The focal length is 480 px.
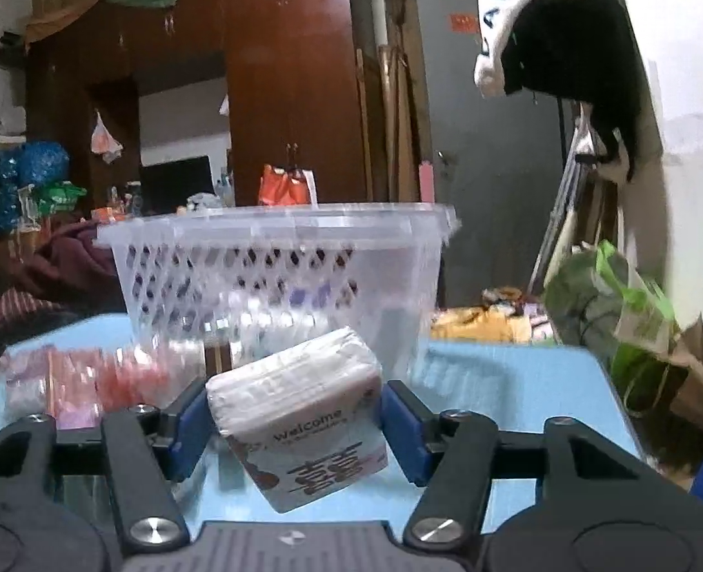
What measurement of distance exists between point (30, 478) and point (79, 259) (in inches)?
46.01

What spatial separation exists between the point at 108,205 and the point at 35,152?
677mm

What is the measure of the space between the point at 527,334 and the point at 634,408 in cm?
37.7

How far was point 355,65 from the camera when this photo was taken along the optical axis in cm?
234.2

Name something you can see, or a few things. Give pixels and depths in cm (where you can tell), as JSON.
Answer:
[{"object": "basket", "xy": [273, 264], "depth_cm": 31.5}, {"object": "white tissue pack", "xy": [299, 393], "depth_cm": 12.0}, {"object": "table", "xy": [512, 380], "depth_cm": 36.0}, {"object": "green bag", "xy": [615, 309]}]

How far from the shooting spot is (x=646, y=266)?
1.18 m

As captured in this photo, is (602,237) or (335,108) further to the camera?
(335,108)

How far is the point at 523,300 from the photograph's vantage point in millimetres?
1671

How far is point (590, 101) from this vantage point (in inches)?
43.22

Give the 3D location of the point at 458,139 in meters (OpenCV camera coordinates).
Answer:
(0.617, -0.815, 2.584)

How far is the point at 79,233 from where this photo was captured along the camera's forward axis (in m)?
1.14

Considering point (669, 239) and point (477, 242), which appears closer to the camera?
point (669, 239)

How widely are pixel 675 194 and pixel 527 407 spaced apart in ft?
3.10

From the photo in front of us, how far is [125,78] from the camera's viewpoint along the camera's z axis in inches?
110.08

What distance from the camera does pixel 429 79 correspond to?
2549 millimetres

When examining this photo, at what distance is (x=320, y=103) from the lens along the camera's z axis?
2.43 metres

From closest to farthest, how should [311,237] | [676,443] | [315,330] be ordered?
[311,237] → [315,330] → [676,443]

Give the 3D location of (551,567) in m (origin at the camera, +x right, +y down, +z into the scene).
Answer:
(0.026, 0.035, 0.048)
